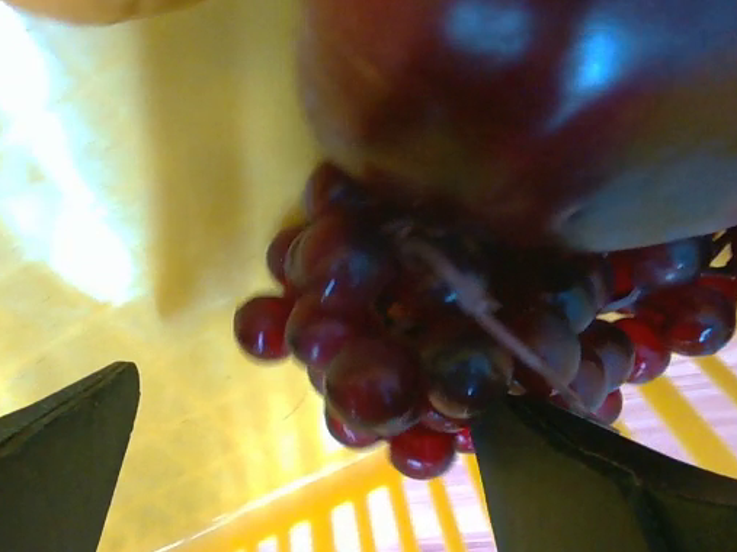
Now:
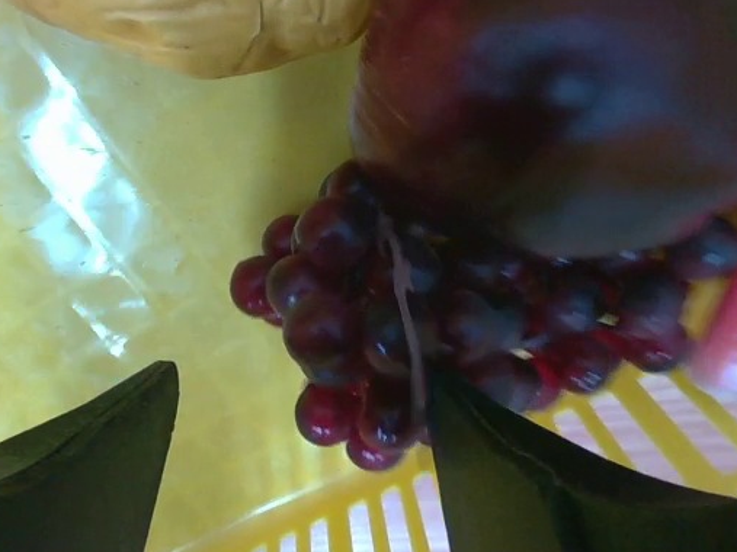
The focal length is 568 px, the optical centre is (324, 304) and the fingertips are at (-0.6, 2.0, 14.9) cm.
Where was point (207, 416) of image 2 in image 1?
[172, 416]
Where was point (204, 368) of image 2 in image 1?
[167, 367]
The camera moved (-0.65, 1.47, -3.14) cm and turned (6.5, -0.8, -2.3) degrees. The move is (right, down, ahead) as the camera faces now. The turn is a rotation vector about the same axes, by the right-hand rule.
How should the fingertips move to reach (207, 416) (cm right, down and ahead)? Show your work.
Match in image 1: (172, 416)
Lens distortion: small
With the camera's turn undone = (172, 416) rotated by (-6.5, 0.8, 2.3) degrees = (170, 478)
Disparity in y = 478 - 416 = 62 px
Pixels from centre = 478 - 304 = 174 px
Depth = (focal length · move down - pixels from centre · move ahead) / disparity = (568 · 1.47 - 174 · (-3.14)) / 62 = (834.96 - (-546.36)) / 62 = 1381.32 / 62 = 22.3 cm
Right of the camera = (x - centre x) · depth / focal length = (207 - 324) · 22.3 / 568 = -4.6 cm
Down from the camera = (y - centre y) · depth / focal length = (416 - 304) · 22.3 / 568 = 4.4 cm
Offset = (right, down, depth) - fingertips = (-4.6, 4.4, 22.3) - (-0.6, 2.0, 14.9) = (-4.0, 2.4, 7.4) cm
Between the fingers? no
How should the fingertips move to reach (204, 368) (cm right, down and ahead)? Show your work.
Match in image 1: (167, 367)
Lens distortion: small
With the camera's turn undone = (167, 367) rotated by (-6.5, 0.8, 2.3) degrees = (169, 427)
Disparity in y = 427 - 368 = 59 px
Pixels from centre = 427 - 304 = 123 px
Depth = (focal length · move down - pixels from centre · move ahead) / disparity = (568 · 1.47 - 123 · (-3.14)) / 59 = (834.96 - (-386.22)) / 59 = 1221.18 / 59 = 20.7 cm
Right of the camera = (x - centre x) · depth / focal length = (204 - 324) · 20.7 / 568 = -4.4 cm
Down from the camera = (y - centre y) · depth / focal length = (368 - 304) · 20.7 / 568 = 2.3 cm
Offset = (right, down, depth) - fingertips = (-4.4, 2.3, 20.7) - (-0.6, 2.0, 14.9) = (-3.8, 0.3, 5.8) cm
Between the fingers? no
